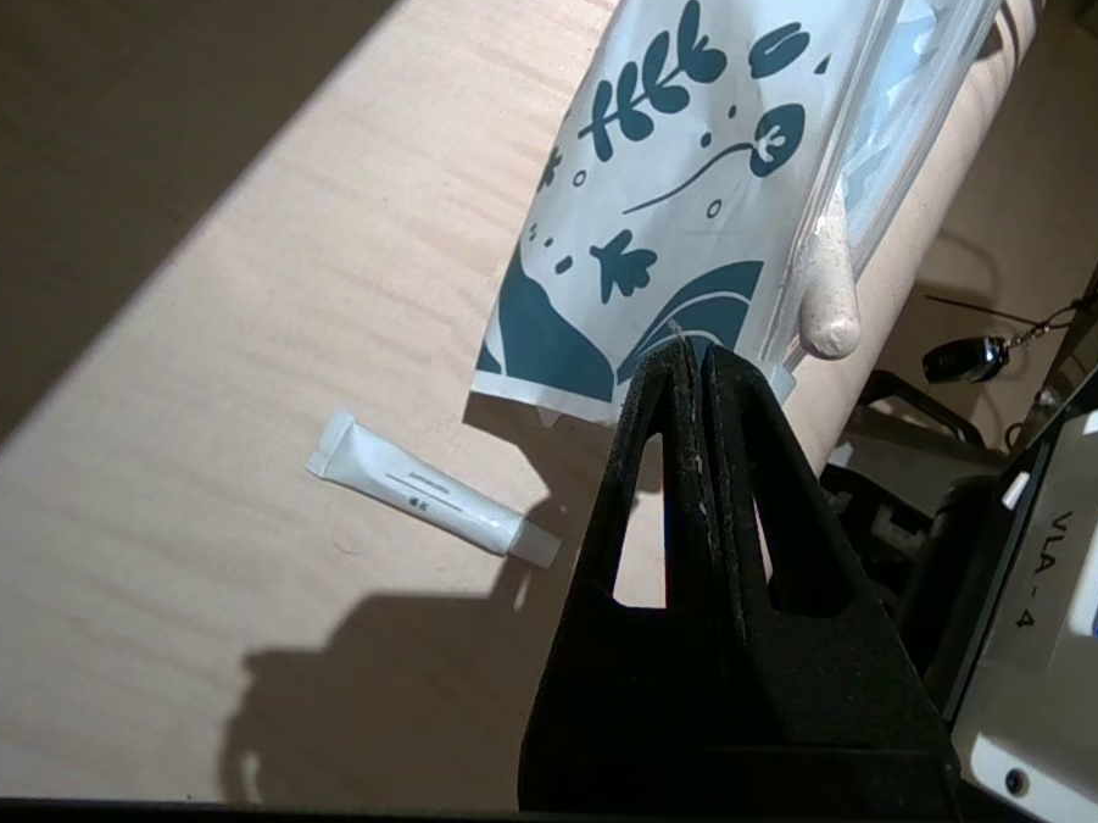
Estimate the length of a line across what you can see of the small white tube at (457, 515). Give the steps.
Actual size ≈ 7.3 cm
Endpoints: (320, 438), (548, 566)
Size in the image = √((548 - 320)² + (566 - 438)²) = 261 px
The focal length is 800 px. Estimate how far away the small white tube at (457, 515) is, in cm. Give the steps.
Distance from the camera = focal length × actual size / size in the image = 800 × 7.3 / 261 = 22.4 cm
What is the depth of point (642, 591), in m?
0.236
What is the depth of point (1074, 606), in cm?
34.1
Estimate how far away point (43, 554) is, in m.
0.200
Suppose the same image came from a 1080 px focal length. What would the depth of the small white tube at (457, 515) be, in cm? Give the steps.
Distance from the camera = focal length × actual size / size in the image = 1080 × 7.3 / 261 = 30.2 cm
